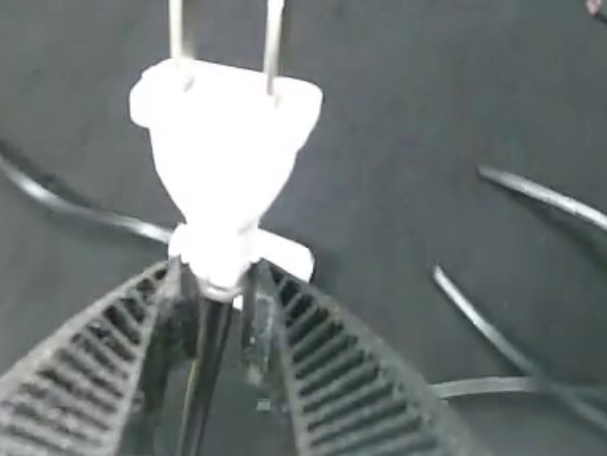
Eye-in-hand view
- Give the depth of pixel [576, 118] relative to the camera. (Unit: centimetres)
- 29.5 cm
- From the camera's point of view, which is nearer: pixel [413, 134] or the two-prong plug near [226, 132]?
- the two-prong plug near [226, 132]
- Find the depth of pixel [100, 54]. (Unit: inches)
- 12.3 in
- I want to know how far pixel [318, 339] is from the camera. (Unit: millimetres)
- 108 mm
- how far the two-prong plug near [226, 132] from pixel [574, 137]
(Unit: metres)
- 0.221 m
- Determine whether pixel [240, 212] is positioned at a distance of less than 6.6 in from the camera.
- yes
